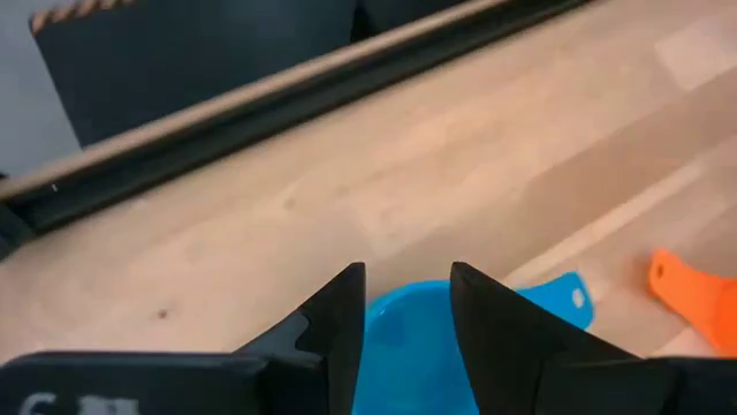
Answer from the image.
Relative to the fingertips, the closer of the dark frame rail at pixel 288,98 and the light blue cup at pixel 416,345 is the light blue cup.
